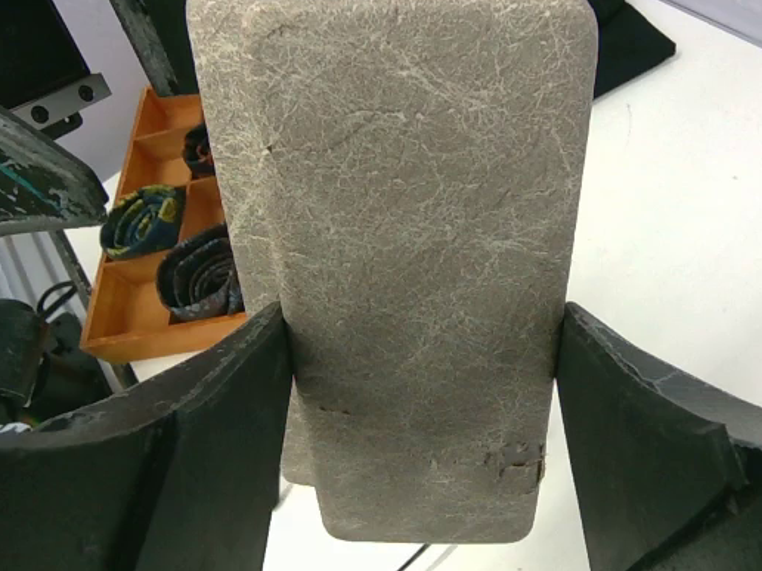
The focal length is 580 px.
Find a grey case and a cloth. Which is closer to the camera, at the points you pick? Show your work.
Grey case: at (399, 121), depth ≈ 10.6 cm
Cloth: at (195, 279), depth ≈ 51.6 cm
Depths: 10.6 < 51.6
Closer: grey case
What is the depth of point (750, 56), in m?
0.596
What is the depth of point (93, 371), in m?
0.548
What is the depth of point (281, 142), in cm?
10.8
